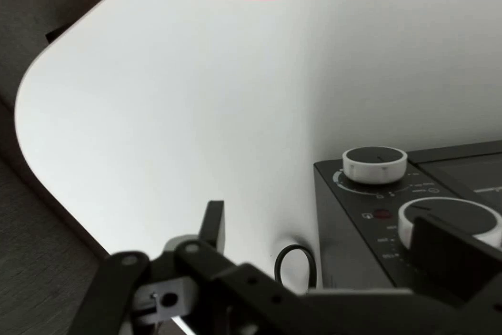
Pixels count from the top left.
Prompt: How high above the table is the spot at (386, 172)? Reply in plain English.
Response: It's 93 millimetres up.

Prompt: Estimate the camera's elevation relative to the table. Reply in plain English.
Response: The camera is at 303 millimetres.

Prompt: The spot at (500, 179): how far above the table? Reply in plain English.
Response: It's 81 millimetres up.

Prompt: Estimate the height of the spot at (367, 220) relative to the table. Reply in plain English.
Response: Its height is 126 millimetres.

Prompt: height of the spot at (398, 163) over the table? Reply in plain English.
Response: Its height is 91 millimetres.

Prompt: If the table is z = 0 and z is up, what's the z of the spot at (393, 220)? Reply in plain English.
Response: It's 130 millimetres up.

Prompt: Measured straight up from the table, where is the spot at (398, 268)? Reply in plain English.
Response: It's 169 millimetres up.

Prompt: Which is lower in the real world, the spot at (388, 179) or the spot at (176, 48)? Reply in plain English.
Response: The spot at (176, 48) is lower.

